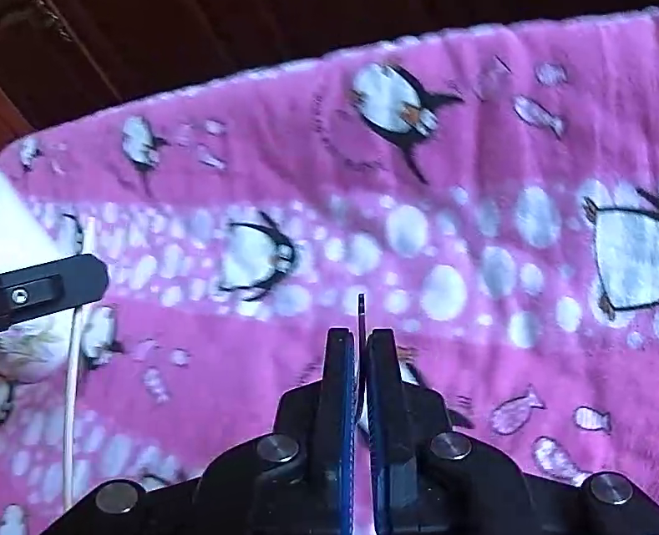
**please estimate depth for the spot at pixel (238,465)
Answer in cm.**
The camera is 7.8 cm from the spot at pixel (238,465).

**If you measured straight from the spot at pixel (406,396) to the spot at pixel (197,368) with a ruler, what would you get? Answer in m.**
Somewhere around 0.170 m.

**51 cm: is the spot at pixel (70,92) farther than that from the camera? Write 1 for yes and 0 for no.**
1

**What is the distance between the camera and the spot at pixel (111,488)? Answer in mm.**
I'd say 71 mm.

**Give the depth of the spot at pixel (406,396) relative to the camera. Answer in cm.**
Maybe 9.5 cm.

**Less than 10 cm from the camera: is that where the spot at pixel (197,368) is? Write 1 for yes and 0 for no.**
0

